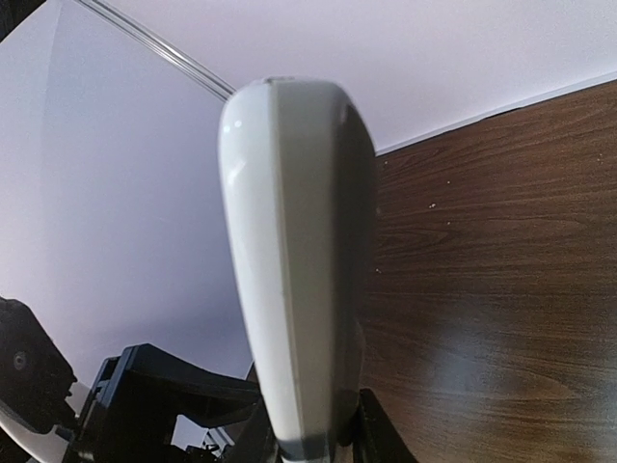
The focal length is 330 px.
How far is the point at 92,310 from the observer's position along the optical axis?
55.4cm

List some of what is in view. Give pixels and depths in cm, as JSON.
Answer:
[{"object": "remote control", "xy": [295, 251], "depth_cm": 4.1}]

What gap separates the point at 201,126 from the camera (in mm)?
734

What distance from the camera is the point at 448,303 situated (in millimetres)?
393

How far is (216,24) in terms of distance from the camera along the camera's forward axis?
1.927 ft

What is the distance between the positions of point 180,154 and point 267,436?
72.7cm

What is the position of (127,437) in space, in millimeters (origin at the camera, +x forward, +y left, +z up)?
(119, 91, -101)

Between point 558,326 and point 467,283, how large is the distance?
0.461 ft

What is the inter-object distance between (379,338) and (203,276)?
1.398ft

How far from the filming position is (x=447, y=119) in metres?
0.581

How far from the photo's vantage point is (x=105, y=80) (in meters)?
0.598

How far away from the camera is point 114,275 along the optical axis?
59.0 centimetres

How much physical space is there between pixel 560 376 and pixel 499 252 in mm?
178

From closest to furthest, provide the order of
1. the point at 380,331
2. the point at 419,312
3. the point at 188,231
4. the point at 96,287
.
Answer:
1. the point at 419,312
2. the point at 380,331
3. the point at 96,287
4. the point at 188,231

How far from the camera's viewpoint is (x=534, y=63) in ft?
1.274

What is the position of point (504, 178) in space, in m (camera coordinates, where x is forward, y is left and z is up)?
(0.416, -0.278, 0.073)

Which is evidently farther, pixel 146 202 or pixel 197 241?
pixel 197 241
